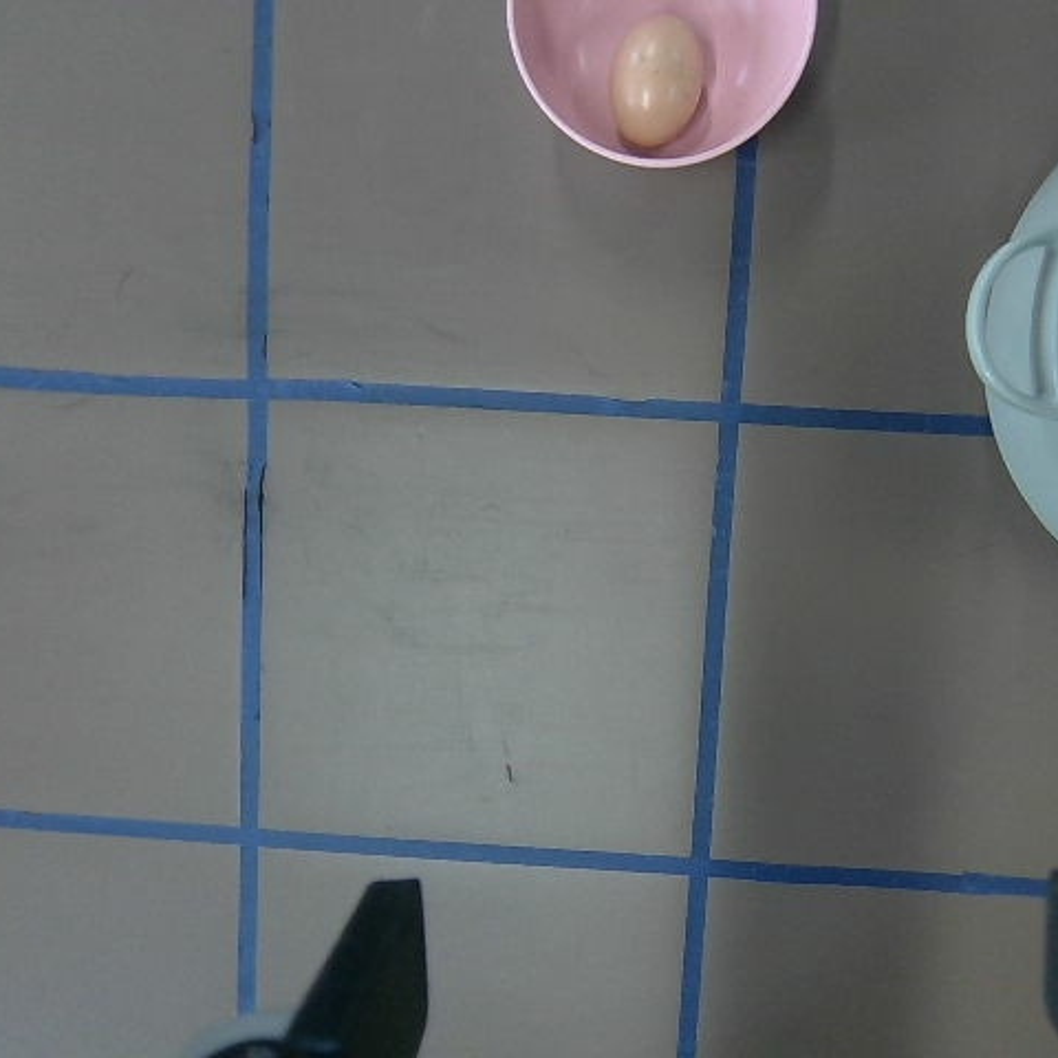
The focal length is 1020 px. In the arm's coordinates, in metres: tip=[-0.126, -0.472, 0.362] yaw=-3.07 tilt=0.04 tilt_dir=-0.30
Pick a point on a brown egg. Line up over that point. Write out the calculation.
Brown egg: at (657, 67)
Spot straight below the gripper: (701, 581)
Offset right in the picture ≈ -0.020 m
Offset up in the picture ≈ 0.242 m
Picture right, in the arm's axes = (cos(yaw), sin(yaw)) = (cos(-3.07), sin(-3.07)) = (-0.997, -0.072)
Picture up, in the arm's axes = (-sin(yaw), cos(yaw)) = (0.072, -0.997)
Move = offset right × picture right + offset up × picture up = -0.020 × (-0.997, -0.072) + 0.242 × (0.072, -0.997) = (0.037, -0.240) m
Target = tip + move = (-0.126, -0.472) + (0.037, -0.240) = (-0.089, -0.712) m
Distance to move = √(0.037² + (-0.240)²) = 0.243 m
Lined up before moving (within 0.02 m)? 0.243 ≥ 0.02, so no
